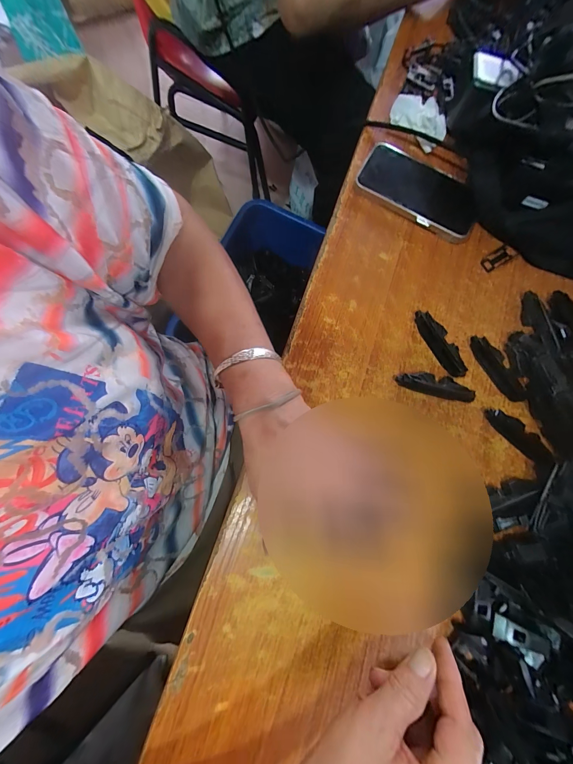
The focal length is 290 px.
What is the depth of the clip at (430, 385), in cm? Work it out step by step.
Edge pixels: (395, 376), (475, 396)
Physical size ≈ 8.6 cm
Size in the image = √((475 - 395)² + (396 - 376)²) = 82 px
Distance from the camera = focal length · physical size / size in the image = 290 · 8.6 / 82 = 30.4 cm
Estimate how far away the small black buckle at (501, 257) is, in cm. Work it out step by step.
Edge pixels: (481, 268), (512, 249)
Physical size ≈ 4.4 cm
Size in the image = √((512 - 481)² + (268 - 249)²) = 36 px
Distance from the camera = focal length · physical size / size in the image = 290 · 4.4 / 36 = 35.4 cm
